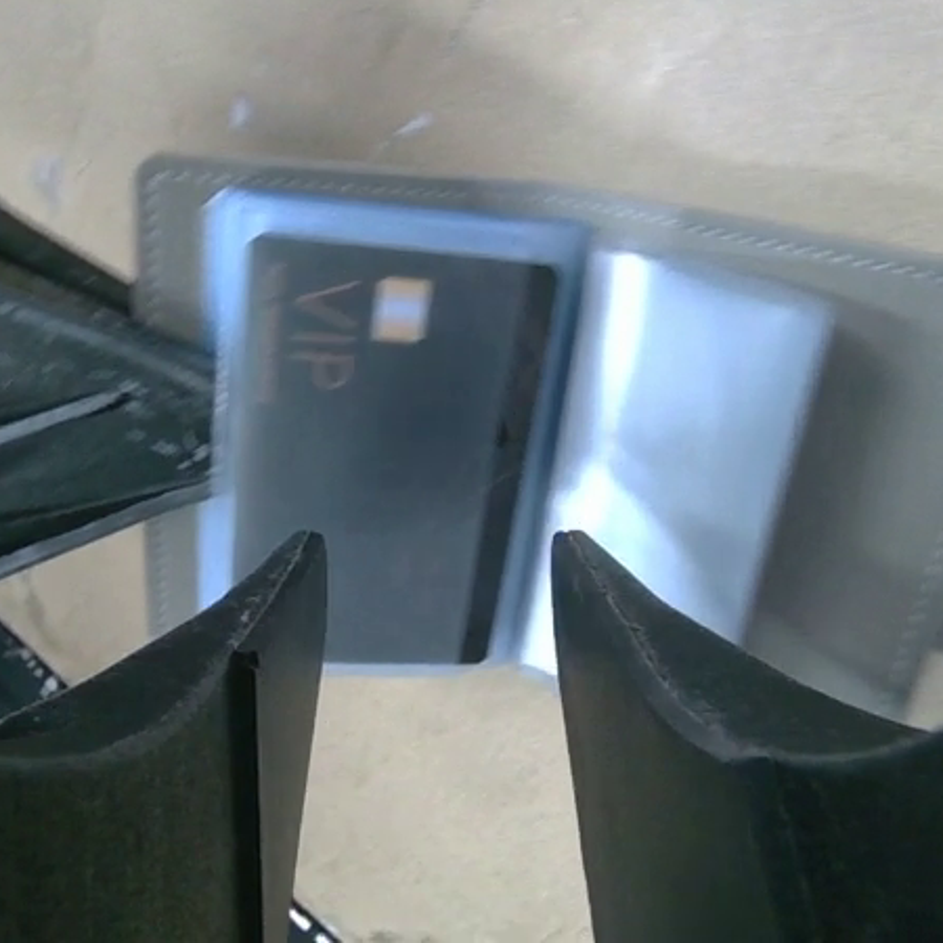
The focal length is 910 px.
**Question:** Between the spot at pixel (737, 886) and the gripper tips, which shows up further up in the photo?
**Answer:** In the photo, the gripper tips appear further up.

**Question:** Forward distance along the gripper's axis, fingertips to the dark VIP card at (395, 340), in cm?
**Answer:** Around 3.3 cm to go.

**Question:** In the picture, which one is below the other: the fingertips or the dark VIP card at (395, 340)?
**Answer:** The fingertips appear below the dark VIP card at (395, 340) in the picture.

